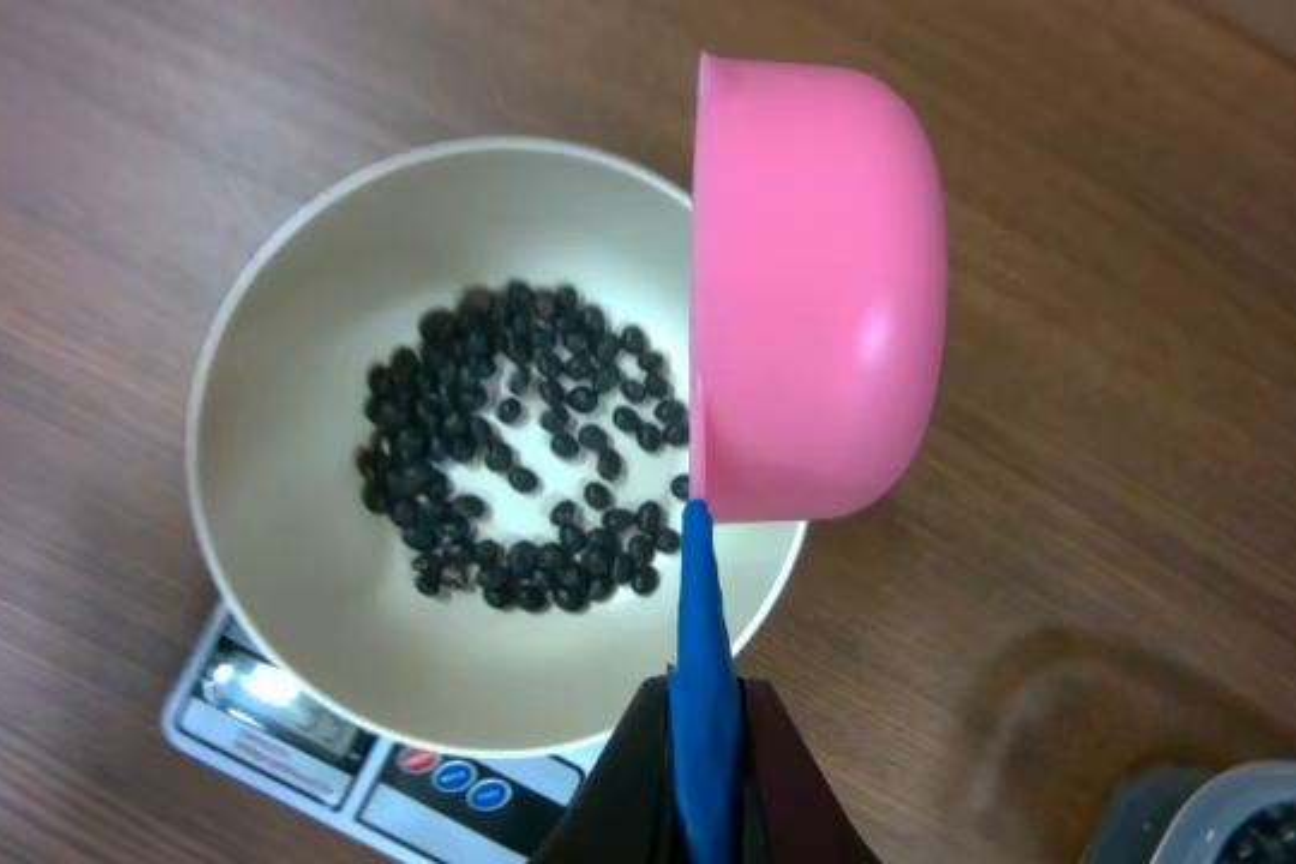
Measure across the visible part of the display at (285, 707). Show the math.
Real span ~ 5.8 cm
Endpoints: (207, 666), (351, 743)
Apparent span = sqrt((351 - 207)**2 + (743 - 666)**2) = 163 px
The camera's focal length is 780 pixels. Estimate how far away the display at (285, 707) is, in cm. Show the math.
Distance = focal length * real span / apparent span = 780 * 5.8 / 163 = 27.8 cm
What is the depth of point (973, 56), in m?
0.342
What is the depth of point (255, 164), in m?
0.314
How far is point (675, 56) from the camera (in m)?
0.331
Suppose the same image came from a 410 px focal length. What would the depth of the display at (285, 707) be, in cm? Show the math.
Distance = focal length * real span / apparent span = 410 * 5.8 / 163 = 14.6 cm
